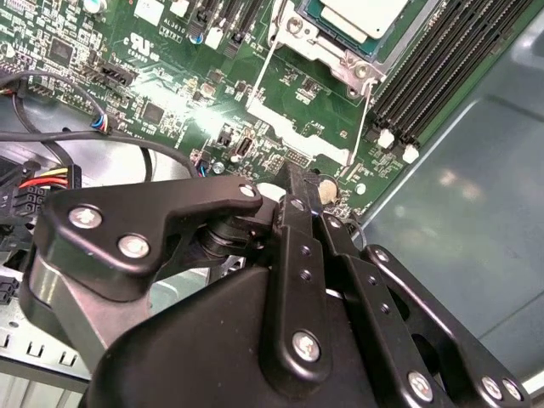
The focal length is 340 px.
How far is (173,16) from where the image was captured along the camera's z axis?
0.182 m

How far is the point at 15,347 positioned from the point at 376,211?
0.246 metres

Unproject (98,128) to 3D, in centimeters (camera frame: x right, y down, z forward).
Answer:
(-10.0, -4.3, 19.4)

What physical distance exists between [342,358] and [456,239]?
0.126 meters

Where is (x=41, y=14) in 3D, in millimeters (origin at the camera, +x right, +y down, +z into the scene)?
(-124, -101, 179)

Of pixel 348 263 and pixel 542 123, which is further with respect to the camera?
pixel 542 123

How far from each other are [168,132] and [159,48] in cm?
5.0

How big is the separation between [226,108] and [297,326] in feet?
0.549

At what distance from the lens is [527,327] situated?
12.4 centimetres

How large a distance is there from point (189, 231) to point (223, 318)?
0.036m

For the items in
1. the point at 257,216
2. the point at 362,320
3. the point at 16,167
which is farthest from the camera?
the point at 16,167

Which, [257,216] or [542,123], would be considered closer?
[257,216]

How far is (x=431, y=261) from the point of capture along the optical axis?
0.180 meters

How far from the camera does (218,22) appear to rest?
0.575ft

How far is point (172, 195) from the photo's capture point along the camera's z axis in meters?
0.092

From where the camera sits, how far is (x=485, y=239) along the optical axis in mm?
156

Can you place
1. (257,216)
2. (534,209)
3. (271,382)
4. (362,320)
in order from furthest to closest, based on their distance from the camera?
(534,209), (257,216), (362,320), (271,382)

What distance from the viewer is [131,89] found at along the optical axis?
0.201 metres

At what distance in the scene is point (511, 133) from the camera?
169mm

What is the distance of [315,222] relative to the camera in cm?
13.1

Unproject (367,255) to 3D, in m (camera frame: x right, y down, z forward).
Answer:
(0.034, 0.019, 0.120)

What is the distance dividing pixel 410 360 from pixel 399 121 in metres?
0.171

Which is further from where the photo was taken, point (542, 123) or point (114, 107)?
point (114, 107)
